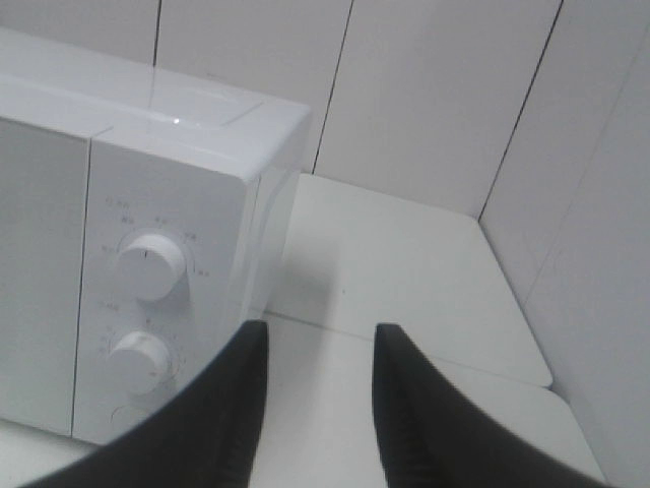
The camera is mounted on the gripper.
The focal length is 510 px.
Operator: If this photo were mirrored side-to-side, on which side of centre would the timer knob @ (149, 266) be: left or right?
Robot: right
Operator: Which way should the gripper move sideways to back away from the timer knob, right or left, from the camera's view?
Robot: right
